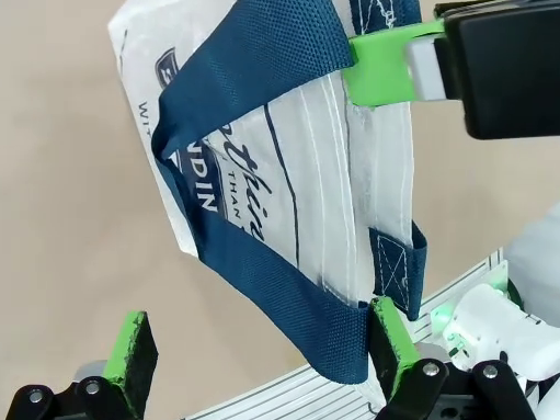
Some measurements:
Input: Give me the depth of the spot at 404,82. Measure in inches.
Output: 4.0
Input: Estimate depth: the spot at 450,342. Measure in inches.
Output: 30.3
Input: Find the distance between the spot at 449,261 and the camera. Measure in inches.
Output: 21.3
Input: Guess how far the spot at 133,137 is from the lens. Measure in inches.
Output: 14.1
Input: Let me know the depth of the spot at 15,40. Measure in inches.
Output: 11.6
